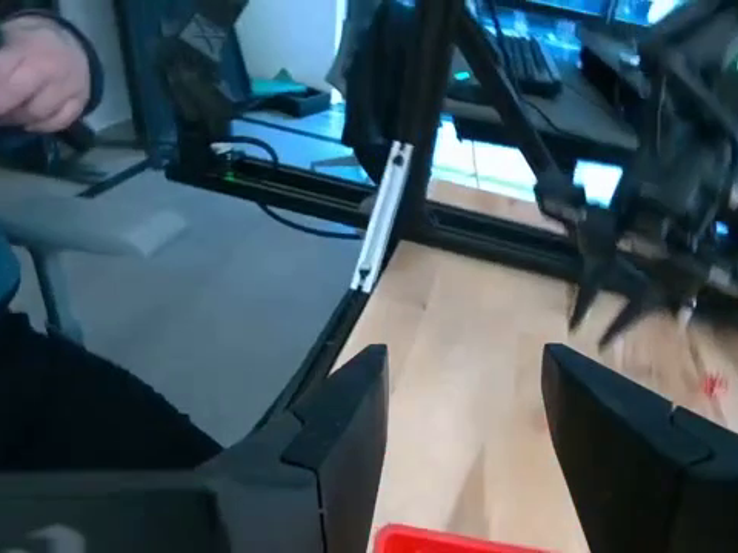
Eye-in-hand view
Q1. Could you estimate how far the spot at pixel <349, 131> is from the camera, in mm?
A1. 2051 mm

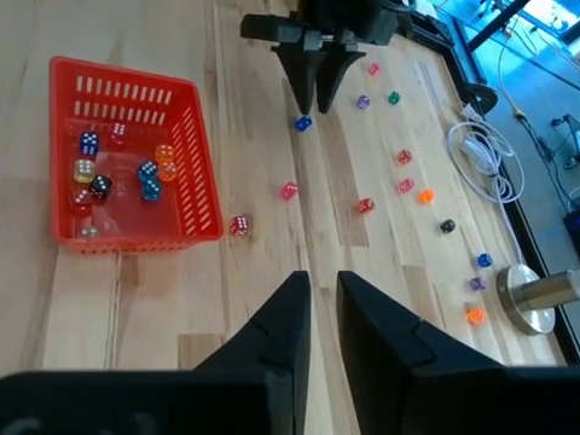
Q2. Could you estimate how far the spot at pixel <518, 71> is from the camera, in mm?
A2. 3573 mm

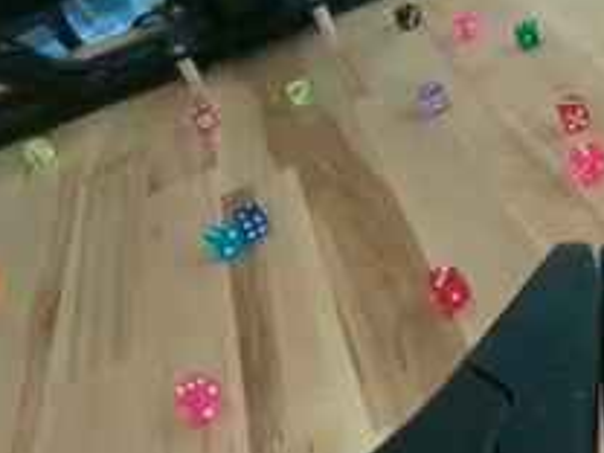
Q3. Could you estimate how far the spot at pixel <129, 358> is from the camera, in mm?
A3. 455 mm

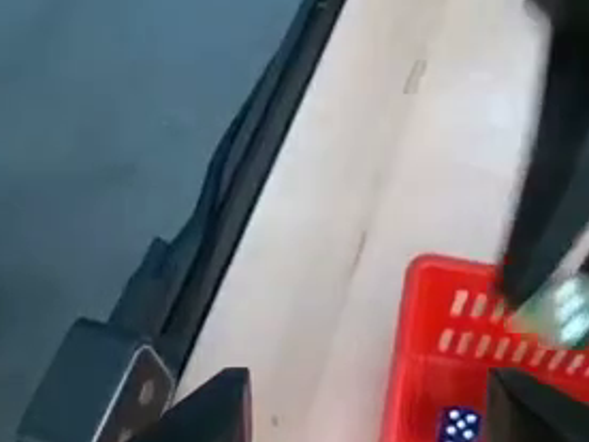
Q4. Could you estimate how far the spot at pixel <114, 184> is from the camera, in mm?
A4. 1293 mm

